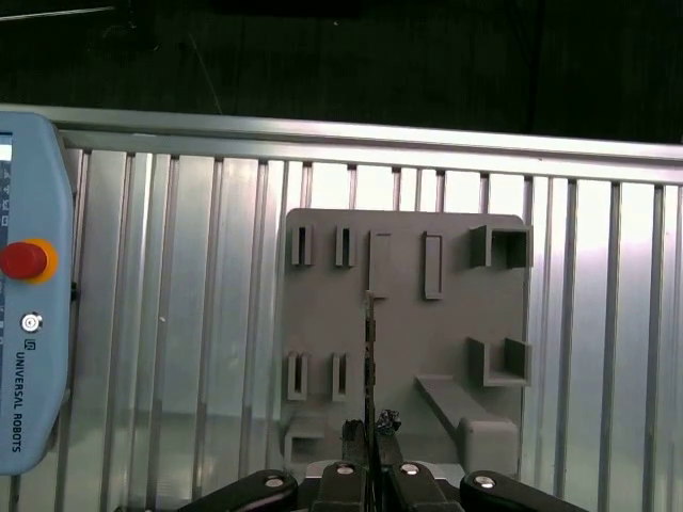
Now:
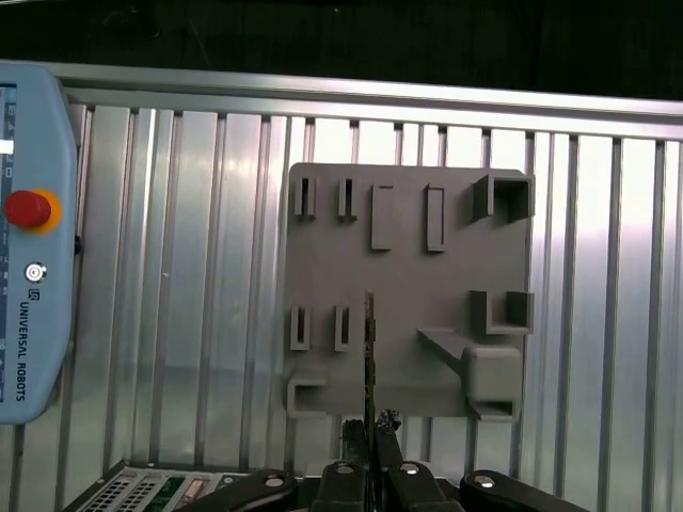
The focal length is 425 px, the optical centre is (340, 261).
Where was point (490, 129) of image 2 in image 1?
[488, 173]
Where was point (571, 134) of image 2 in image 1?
[570, 178]
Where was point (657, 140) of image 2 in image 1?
[656, 184]
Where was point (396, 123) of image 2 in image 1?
[394, 167]
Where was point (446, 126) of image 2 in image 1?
[444, 170]
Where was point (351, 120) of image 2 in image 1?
[349, 164]
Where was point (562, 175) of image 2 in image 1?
[561, 219]
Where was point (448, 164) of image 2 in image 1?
[446, 209]
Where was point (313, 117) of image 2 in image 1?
[310, 161]
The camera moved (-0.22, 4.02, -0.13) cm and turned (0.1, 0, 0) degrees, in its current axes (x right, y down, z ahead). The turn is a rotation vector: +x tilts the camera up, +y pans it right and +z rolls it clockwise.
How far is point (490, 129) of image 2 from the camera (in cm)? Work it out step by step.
Match in image 1: (488, 173)
Lens distortion: small
Without the rotation = (488, 173) rotated by (-0.1, 0, 0) degrees = (488, 174)
Parallax in y = 174 - 129 = 45 px
Pixels from centre = 174 - 261 = -87 px
Depth = (focal length * move down - pixels from centre * move ahead) / parallax = (425 * 4.02 - (-87) * (-0.13)) / 45 = (1708.5 - 11.31) / 45 = 1697.19 / 45 = 37.7 cm
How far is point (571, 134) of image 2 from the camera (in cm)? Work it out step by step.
Match in image 1: (570, 178)
Lens distortion: small
Without the rotation = (570, 178) rotated by (-0.1, 0, 0) degrees = (570, 179)
Parallax in y = 179 - 134 = 45 px
Pixels from centre = 179 - 261 = -82 px
Depth = (focal length * move down - pixels from centre * move ahead) / parallax = (425 * 4.02 - (-82) * (-0.13)) / 45 = (1708.5 - 10.66) / 45 = 1697.84 / 45 = 37.7 cm
